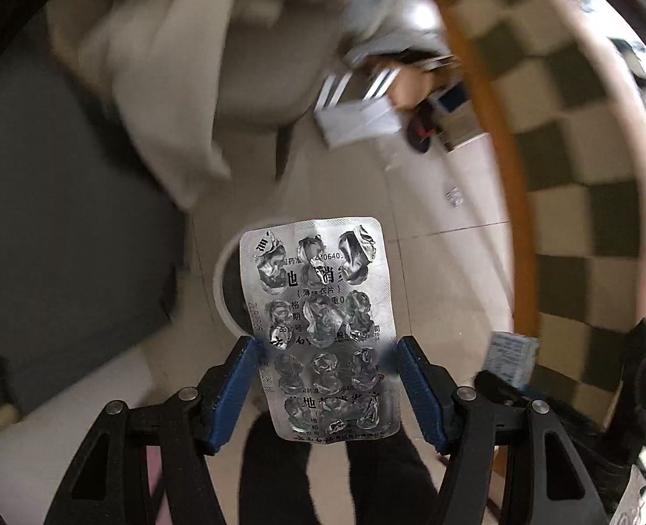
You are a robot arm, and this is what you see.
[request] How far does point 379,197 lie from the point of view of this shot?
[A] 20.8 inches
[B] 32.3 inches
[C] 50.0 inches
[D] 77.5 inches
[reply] [B] 32.3 inches
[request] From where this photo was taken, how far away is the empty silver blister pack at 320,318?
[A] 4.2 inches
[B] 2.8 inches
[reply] [A] 4.2 inches
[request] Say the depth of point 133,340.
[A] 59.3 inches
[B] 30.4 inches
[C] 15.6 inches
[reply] [C] 15.6 inches
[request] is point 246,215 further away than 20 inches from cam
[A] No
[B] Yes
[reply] [B] Yes
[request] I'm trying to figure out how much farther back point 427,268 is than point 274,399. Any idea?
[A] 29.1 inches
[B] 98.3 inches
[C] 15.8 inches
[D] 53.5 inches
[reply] [A] 29.1 inches
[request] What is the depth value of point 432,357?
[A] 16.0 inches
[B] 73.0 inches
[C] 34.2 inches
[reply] [C] 34.2 inches
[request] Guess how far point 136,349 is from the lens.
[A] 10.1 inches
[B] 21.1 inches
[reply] [B] 21.1 inches
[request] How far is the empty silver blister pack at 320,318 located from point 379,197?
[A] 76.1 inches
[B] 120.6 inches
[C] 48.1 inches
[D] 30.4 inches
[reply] [D] 30.4 inches
